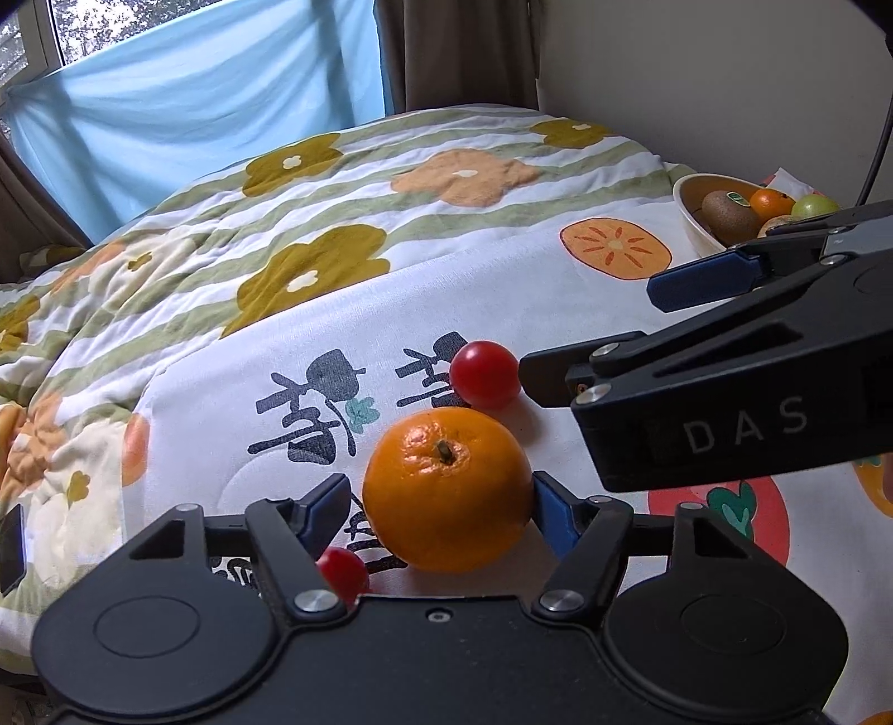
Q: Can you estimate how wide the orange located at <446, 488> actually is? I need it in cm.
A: 5.3 centimetres
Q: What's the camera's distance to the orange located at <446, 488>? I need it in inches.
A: 4.6 inches
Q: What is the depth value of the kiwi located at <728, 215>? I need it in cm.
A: 23.9 centimetres
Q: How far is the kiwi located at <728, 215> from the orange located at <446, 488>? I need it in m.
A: 0.296 metres
